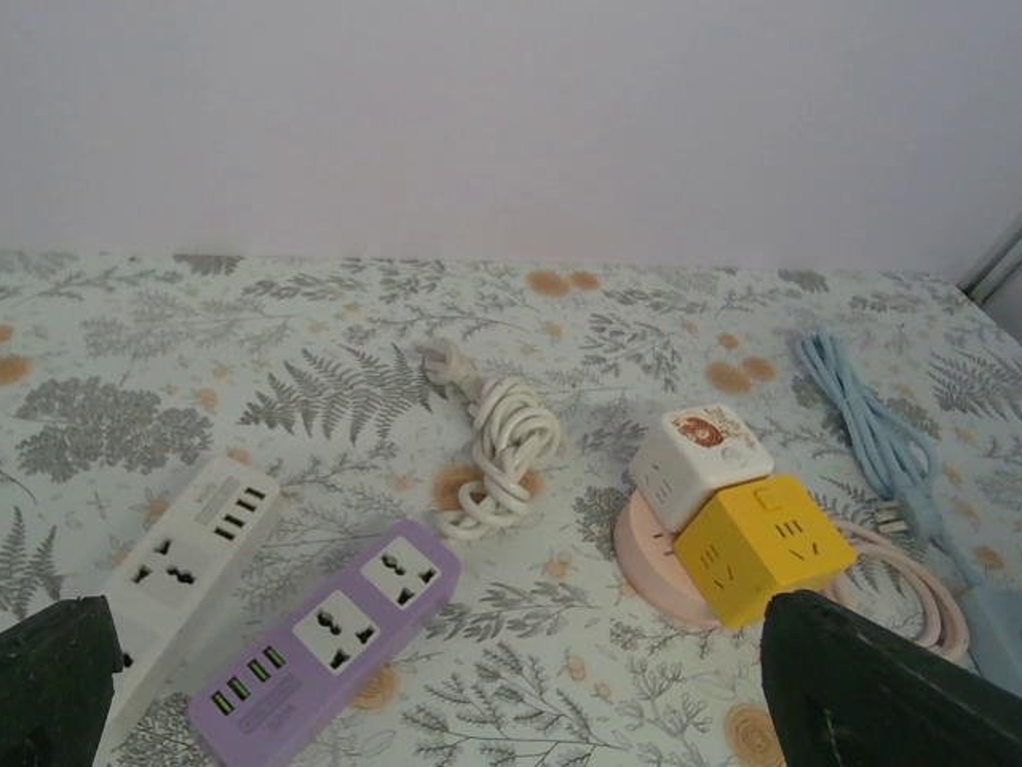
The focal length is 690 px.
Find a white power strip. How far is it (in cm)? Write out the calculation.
Position in the image: (181, 560)
Edge pixels: (119, 564), (205, 625)
Apparent size = sqrt((205 - 119)**2 + (625 - 564)**2) = 105 px
True size ~ 5.6 cm
Depth = focal length * true size / apparent size = 690 * 5.6 / 105 = 36.8 cm
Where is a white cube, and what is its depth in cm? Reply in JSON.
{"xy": [700, 460], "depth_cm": 40.2}
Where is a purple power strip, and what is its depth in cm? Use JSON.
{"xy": [324, 639], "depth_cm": 35.3}
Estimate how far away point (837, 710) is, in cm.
7.8
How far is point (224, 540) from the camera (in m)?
0.383
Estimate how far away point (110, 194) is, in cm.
54.8
